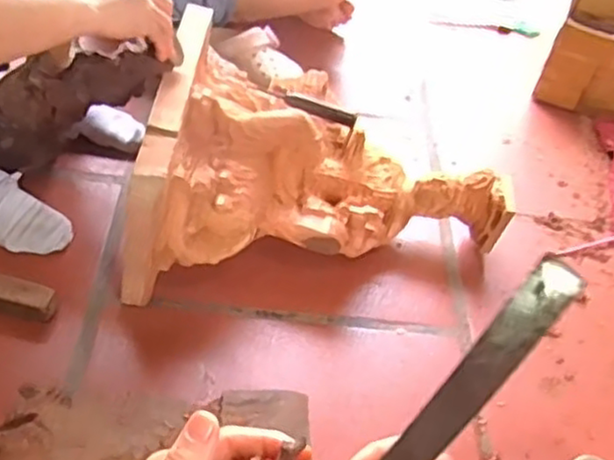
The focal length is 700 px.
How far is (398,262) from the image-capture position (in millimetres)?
1066

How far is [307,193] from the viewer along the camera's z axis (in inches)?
39.16

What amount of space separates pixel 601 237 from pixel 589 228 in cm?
2.6

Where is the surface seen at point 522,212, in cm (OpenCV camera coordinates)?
(35.4, -2.1, 120.5)

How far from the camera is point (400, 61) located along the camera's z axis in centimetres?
147.1

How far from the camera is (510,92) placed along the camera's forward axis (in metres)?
1.44

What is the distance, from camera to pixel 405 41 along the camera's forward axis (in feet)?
4.96

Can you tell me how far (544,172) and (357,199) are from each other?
43.3 centimetres

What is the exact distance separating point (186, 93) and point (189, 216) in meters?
0.16

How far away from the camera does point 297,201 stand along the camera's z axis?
981 millimetres

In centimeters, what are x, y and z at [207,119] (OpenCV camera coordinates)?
(-13.2, -13.8, 93.6)

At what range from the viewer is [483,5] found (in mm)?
1673

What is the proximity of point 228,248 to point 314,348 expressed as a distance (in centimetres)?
17.5

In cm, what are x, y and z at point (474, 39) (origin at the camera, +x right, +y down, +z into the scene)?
(34.3, -38.2, 155.9)

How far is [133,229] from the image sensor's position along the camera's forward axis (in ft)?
2.72

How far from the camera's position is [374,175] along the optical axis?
1044 mm
